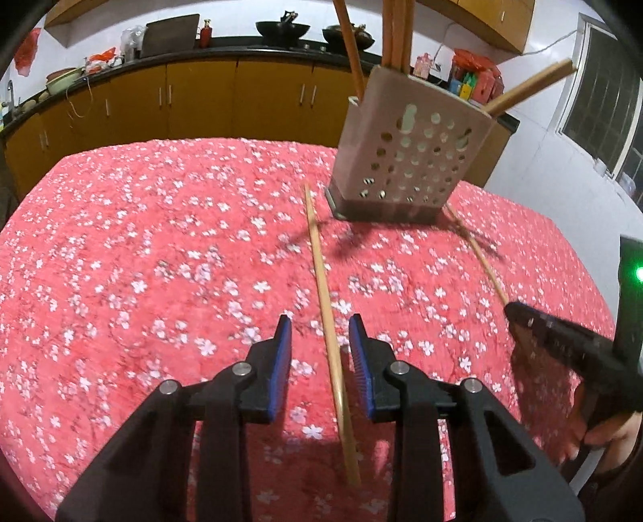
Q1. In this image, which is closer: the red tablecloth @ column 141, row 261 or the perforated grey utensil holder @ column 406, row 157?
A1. red tablecloth

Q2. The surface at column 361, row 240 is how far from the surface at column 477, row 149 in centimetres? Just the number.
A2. 15.2

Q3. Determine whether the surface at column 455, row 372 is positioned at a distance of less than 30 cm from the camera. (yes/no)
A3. Yes

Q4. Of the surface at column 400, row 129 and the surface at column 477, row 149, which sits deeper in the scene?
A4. surface at column 477, row 149

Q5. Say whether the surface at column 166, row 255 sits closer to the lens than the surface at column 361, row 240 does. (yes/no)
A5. Yes

